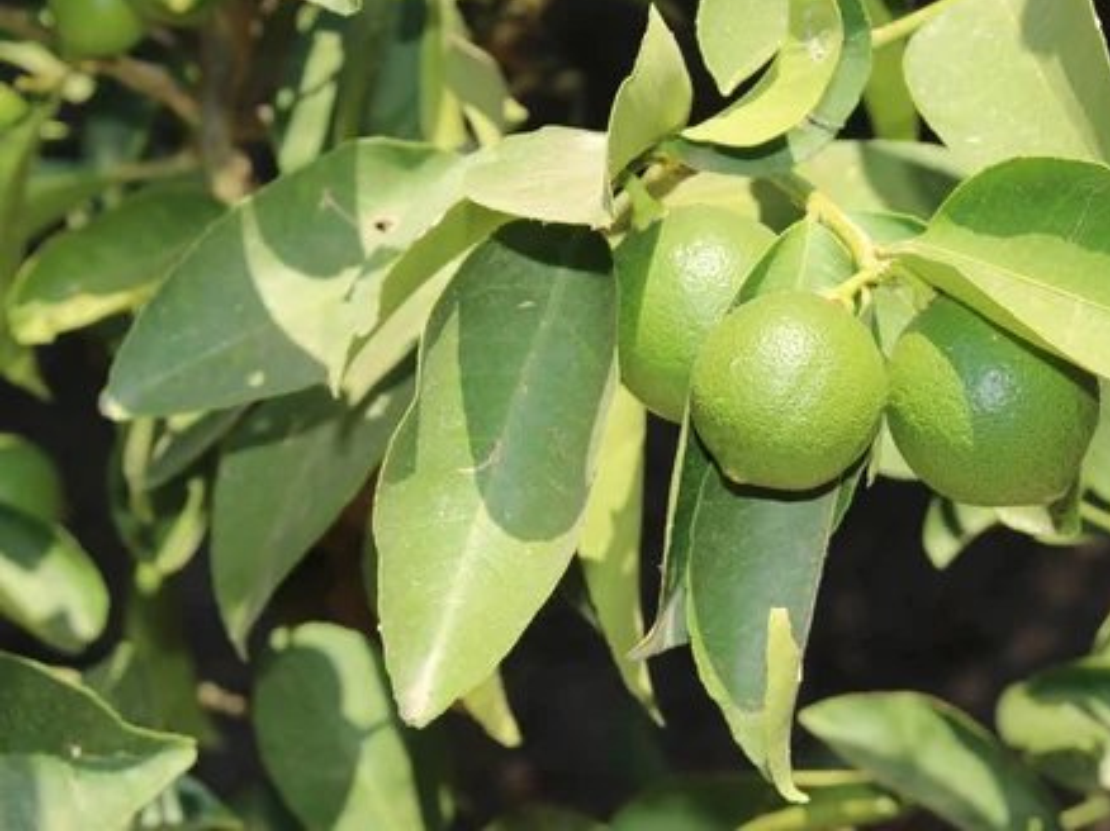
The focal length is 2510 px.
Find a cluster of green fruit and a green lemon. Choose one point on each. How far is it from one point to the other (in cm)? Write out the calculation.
Cluster of green fruit: pixel (840, 373), depth ≈ 50.8 cm
Green lemon: pixel (680, 297), depth ≈ 53.1 cm
Offset in the image plane ≈ 3.7 cm
Depth offset = 53.1 - 50.8 = 2.3 cm
Total distance = sqrt(offset in the image plane^2 + depth offset^2) = sqrt(3.7^2 + 2.3^2) = 4.4 cm
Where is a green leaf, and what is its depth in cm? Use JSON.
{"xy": [492, 457], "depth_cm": 54.2}
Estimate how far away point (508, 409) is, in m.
0.546
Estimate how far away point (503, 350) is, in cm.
54.9
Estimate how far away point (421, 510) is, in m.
0.536
